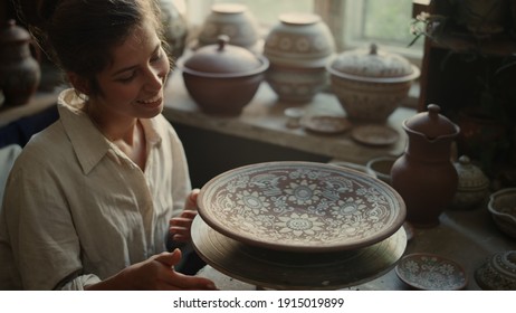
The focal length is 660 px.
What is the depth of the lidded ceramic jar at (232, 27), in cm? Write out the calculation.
Endpoints: (198, 35), (259, 34)
Physical size ≈ 22.7 cm
Apparent size = √((259 - 198)² + (35 - 34)²) = 61 px
Distance = focal length · physical size / apparent size = 660 · 22.7 / 61 = 245.6 cm
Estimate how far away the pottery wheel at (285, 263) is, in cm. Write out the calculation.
Endpoints: (193, 244), (403, 255)
Physical size ≈ 37.2 cm
Apparent size = √((403 - 193)² + (255 - 244)²) = 210 px
Distance = focal length · physical size / apparent size = 660 · 37.2 / 210 = 116.9 cm
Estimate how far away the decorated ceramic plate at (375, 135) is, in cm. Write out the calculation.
Endpoints: (350, 134), (400, 136)
Physical size ≈ 15.6 cm
Apparent size = √((400 - 350)² + (136 - 134)²) = 50 px
Distance = focal length · physical size / apparent size = 660 · 15.6 / 50 = 205.9 cm
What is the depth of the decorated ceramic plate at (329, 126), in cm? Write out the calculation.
Endpoints: (300, 122), (351, 126)
Physical size ≈ 16.7 cm
Apparent size = √((351 - 300)² + (126 - 122)²) = 51 px
Distance = focal length · physical size / apparent size = 660 · 16.7 / 51 = 216.1 cm
